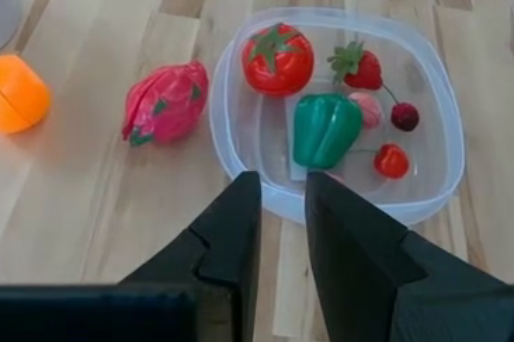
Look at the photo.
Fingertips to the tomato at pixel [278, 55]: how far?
I estimate 23.1 centimetres.

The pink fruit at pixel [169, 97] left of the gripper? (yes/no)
Yes

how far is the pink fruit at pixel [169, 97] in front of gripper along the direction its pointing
It's 20.2 centimetres.

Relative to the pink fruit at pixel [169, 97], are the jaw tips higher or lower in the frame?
In the frame, the jaw tips appear lower than the pink fruit at pixel [169, 97].

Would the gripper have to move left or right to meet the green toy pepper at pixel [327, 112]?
For the green toy pepper at pixel [327, 112], it's right.

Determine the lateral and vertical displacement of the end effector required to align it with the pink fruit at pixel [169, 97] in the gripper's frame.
To center the pink fruit at pixel [169, 97] on the tool axis, the gripper moves 6.6 centimetres to the left and 3.8 centimetres down.

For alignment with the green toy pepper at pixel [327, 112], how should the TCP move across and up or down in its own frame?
To center the green toy pepper at pixel [327, 112] on the tool axis, the gripper moves 4.3 centimetres to the right and 4.7 centimetres down.

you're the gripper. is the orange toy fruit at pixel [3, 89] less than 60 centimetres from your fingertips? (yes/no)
Yes

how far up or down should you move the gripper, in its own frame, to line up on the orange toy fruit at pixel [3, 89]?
The TCP, moving up or down in the gripper's own frame to center on the orange toy fruit at pixel [3, 89], needs to go 2.9 centimetres down.

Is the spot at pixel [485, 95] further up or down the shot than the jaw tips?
In the shot, the spot at pixel [485, 95] appears further up.

